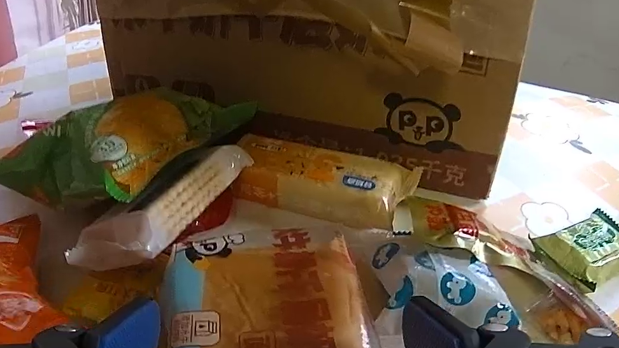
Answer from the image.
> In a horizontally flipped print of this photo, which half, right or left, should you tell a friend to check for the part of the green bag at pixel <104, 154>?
right
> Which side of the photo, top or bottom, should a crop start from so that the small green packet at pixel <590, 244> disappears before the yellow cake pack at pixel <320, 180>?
bottom
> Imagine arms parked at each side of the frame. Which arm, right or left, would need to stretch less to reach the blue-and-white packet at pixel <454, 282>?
right
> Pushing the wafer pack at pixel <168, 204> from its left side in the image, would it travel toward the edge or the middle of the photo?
the middle
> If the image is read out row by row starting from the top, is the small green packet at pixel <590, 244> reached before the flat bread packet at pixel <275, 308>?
yes
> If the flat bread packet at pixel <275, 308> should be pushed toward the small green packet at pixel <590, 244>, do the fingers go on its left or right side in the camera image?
left
